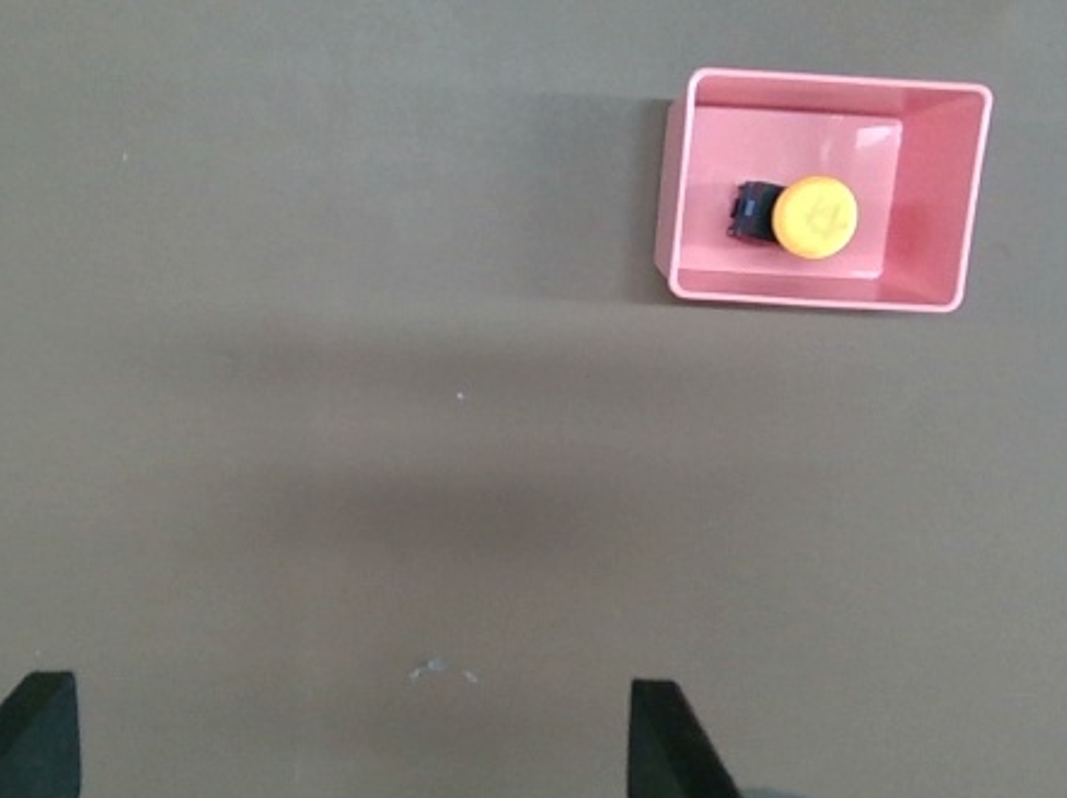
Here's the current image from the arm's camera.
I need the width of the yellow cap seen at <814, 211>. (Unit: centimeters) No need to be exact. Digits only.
4

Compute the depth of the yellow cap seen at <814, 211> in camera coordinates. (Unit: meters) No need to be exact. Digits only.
0.44

